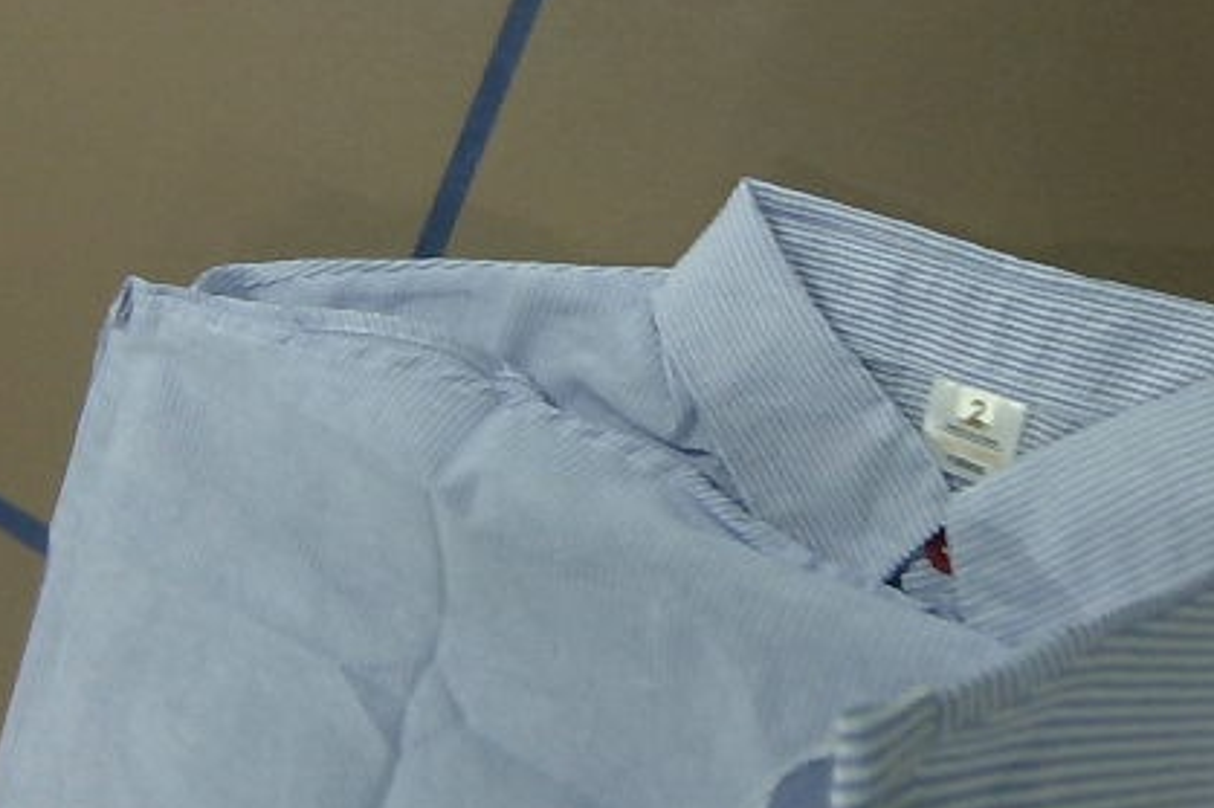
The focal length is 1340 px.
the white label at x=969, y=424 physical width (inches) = 1
